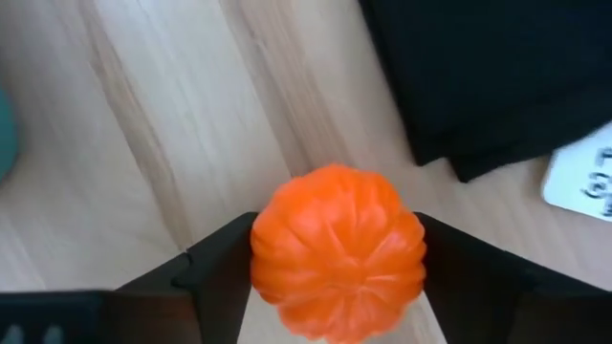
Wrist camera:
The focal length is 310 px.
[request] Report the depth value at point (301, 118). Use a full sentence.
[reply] From the viewpoint of this photo, point (301, 118) is 101 millimeters away.
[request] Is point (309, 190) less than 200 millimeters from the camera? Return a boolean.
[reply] True
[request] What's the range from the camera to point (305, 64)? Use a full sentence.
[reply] Point (305, 64) appears at a camera distance of 100 millimeters.
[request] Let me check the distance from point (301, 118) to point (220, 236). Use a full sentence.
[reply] The real-world distance between point (301, 118) and point (220, 236) is approximately 45 millimeters.
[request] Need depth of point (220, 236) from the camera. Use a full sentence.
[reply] The range from the camera to point (220, 236) is 84 millimeters.
